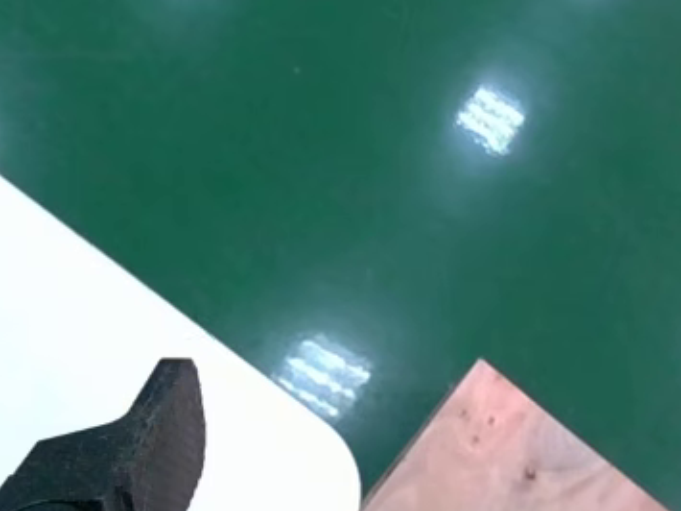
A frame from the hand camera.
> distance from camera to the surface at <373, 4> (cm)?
62.5 cm
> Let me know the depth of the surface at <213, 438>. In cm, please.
45.0 cm
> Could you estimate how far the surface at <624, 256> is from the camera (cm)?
57.6 cm
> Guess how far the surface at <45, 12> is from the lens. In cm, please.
55.5 cm
